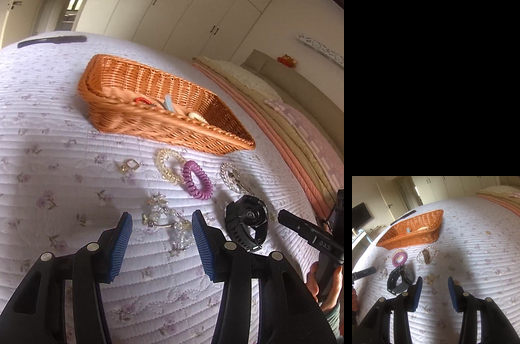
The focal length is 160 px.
Input: In three-dimensional space, how far apart are the clip at <234, 177> and the surface at <92, 166>? A rough figure will do.
Output: 9 inches
Input: How much is the distance from the surface at <28, 159> to the surface at <130, 290>? A rough figure will do.
Output: 6 inches
Input: Tell which is farther away: the clip at <234, 177> or the bedspread at <30, 185>.
Output: The clip
Input: How far is the small gold charm at <129, 166> to the bedspread at <30, 185>? A rough figure will do.
Output: 4 inches
